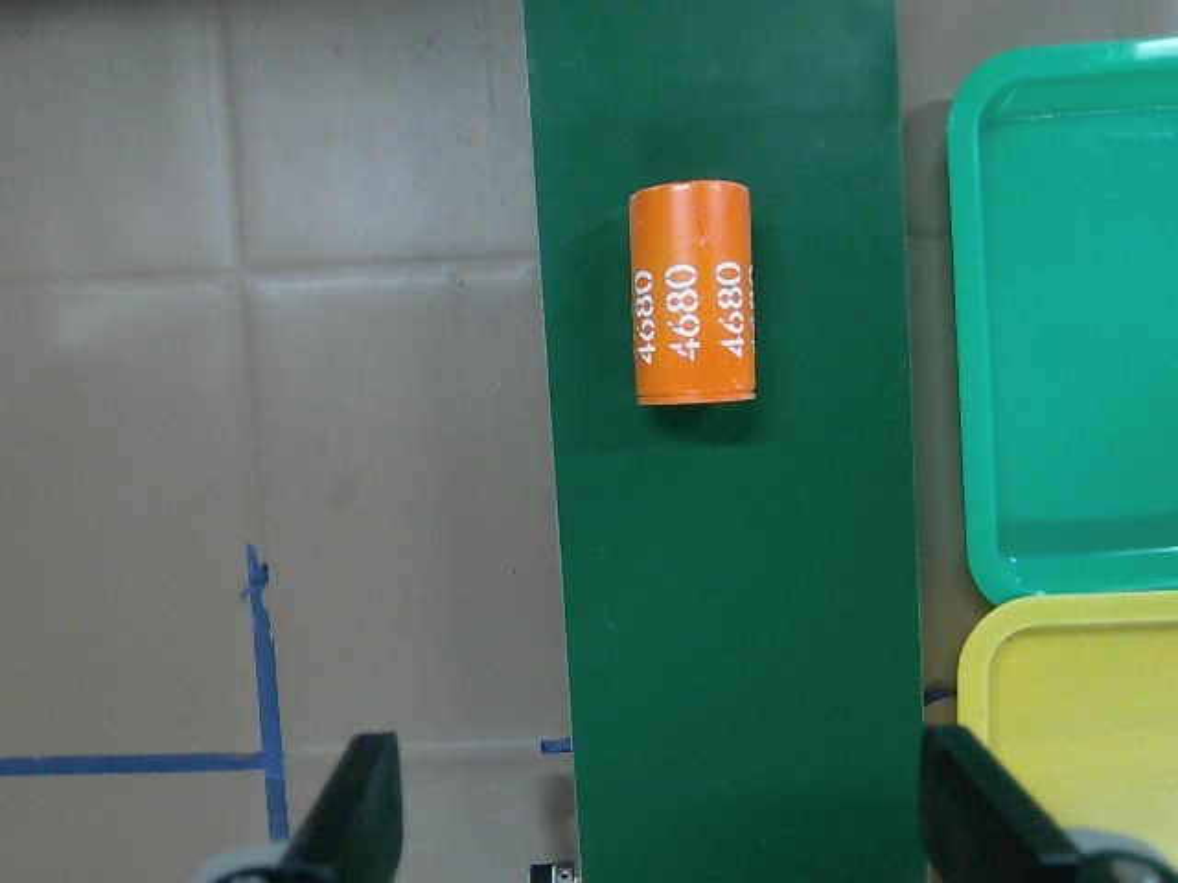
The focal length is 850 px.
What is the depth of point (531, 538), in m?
0.428
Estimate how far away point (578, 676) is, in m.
0.356
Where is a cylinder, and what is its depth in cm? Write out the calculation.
Location: (689, 225)
Edges: (689, 181), (695, 403)
Size in pixels = √((695 − 689)² + (403 − 181)²) = 222 px
True size ≈ 8.2 cm
Distance from the camera = focal length × true size / size in pixels = 850 × 8.2 / 222 = 31.4 cm
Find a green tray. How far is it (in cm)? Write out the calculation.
Location: (1061, 129)
Edges: (1063, 46), (1063, 593)
Size in pixels = 593 − 46 = 547 px
True size ≈ 25.1 cm
Distance from the camera = focal length × true size / size in pixels = 850 × 25.1 / 547 = 39.0 cm
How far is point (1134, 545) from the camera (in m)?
0.422
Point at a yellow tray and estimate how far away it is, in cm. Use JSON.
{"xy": [1064, 676], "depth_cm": 42.7}
